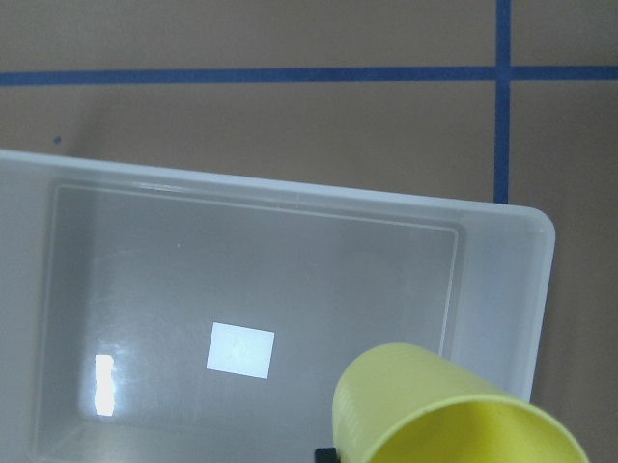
<question>Distance, the frosted white box seen at (x=289, y=217) to the small white label seen at (x=241, y=347) in centimeters?</question>
<answer>9.9 cm.</answer>
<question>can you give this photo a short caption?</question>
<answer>yellow object over a pale plastic bin</answer>
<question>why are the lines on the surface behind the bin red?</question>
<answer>they aren't red, the lines are blue.</answer>
<question>Point (x=398, y=413) nearer to the lens than point (x=159, y=414)? Reply YES or NO.</question>
<answer>YES.</answer>
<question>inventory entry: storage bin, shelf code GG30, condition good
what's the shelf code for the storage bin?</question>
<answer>the shelf code is GG30.</answer>
<question>What depth does the camera see the small white label seen at (x=241, y=347) at in centimeters?</question>
<answer>32.1 cm.</answer>
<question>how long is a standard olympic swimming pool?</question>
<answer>an olympic swimming pool is 50 metres long.</answer>
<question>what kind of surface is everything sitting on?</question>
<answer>it's a plain brownish surface with blue lines running across it.</answer>
